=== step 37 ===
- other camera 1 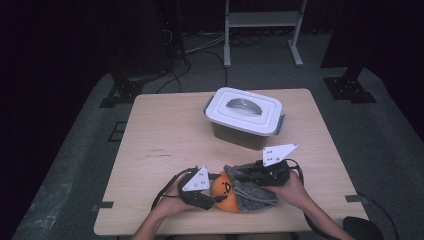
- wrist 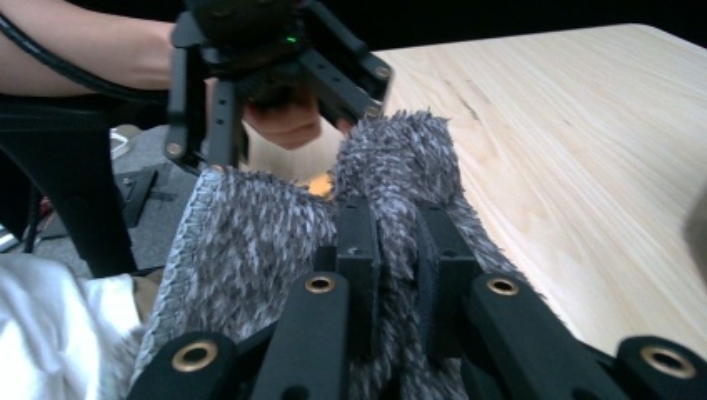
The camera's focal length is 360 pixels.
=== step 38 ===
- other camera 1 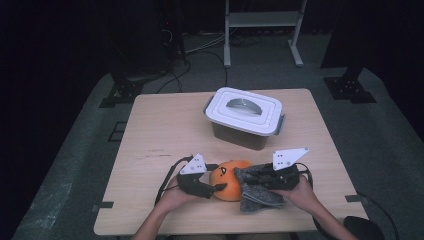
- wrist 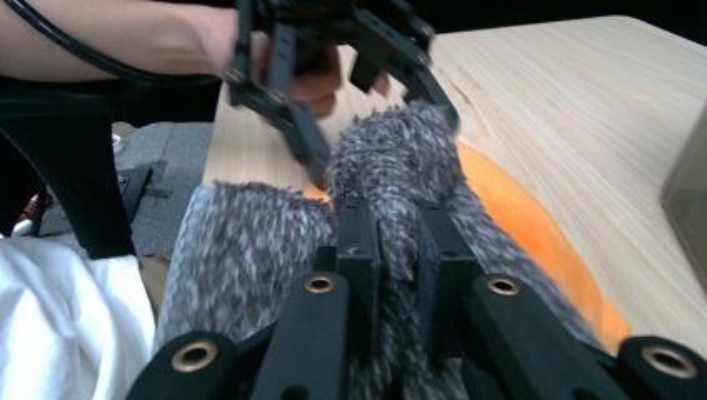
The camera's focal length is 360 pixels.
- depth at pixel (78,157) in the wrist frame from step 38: 38.9 centimetres
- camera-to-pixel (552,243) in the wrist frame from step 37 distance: 24.4 centimetres
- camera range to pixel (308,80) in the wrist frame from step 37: 18.5 centimetres
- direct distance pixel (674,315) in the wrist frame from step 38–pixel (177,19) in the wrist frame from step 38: 37.1 centimetres
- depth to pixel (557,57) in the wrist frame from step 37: 46.1 centimetres
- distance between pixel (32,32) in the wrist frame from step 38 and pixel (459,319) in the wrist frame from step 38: 38.2 centimetres
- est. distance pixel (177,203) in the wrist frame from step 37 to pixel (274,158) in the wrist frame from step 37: 111.0 centimetres
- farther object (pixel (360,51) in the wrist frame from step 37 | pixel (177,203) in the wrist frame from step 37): Pixel (177,203) in the wrist frame from step 37
